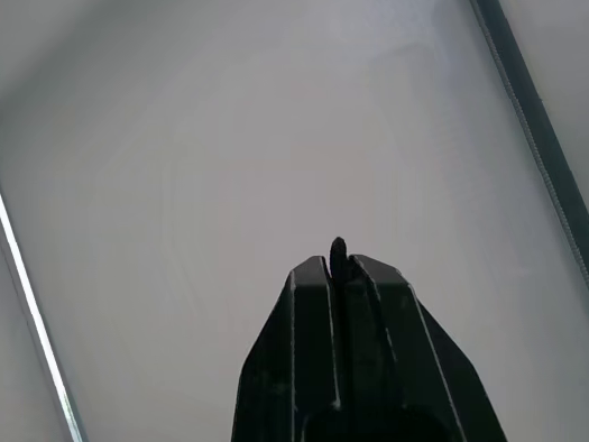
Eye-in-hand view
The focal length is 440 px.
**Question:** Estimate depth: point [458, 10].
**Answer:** About 55.1 centimeters from the camera.

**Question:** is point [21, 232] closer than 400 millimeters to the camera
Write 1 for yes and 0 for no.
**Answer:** 0

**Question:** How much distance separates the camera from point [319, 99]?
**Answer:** I'd say 63.1 centimeters.

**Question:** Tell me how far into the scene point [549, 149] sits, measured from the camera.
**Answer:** 52.5 centimeters or so.

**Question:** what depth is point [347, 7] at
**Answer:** It's about 60.4 centimeters away.

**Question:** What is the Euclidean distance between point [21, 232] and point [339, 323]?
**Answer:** I get 103.3 centimeters.

